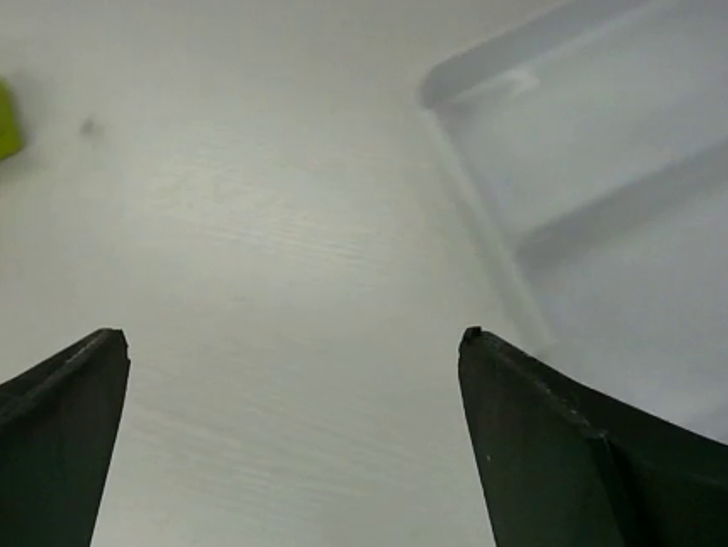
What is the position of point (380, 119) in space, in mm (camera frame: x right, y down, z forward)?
(8, -79, 344)

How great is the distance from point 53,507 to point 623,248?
0.277 meters

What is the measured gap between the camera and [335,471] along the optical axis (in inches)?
12.39

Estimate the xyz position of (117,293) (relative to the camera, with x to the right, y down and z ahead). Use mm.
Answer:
(-130, 10, 342)

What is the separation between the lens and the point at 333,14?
1.173 ft

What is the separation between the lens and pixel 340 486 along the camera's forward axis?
1.028 feet

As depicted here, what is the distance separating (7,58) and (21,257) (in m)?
0.125

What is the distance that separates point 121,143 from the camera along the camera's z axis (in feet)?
1.172

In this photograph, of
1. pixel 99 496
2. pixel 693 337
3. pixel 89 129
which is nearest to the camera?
pixel 99 496

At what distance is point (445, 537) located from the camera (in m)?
0.305

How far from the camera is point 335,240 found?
33.5 centimetres

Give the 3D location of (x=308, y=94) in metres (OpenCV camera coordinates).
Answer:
(-0.030, -0.095, 0.351)

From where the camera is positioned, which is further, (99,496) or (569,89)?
(569,89)

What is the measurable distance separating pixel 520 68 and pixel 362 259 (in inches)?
4.86

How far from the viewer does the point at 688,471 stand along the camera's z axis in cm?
7.4

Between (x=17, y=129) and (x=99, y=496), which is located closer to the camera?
(x=99, y=496)

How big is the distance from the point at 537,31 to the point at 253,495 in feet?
0.875

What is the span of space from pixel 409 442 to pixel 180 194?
17.1 cm

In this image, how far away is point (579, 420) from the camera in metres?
0.094

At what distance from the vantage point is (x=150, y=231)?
346mm

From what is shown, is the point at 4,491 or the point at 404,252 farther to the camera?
the point at 404,252

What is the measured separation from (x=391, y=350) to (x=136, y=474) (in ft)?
0.459

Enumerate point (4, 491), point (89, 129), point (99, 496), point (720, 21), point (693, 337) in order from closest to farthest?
point (4, 491) < point (99, 496) < point (693, 337) < point (720, 21) < point (89, 129)
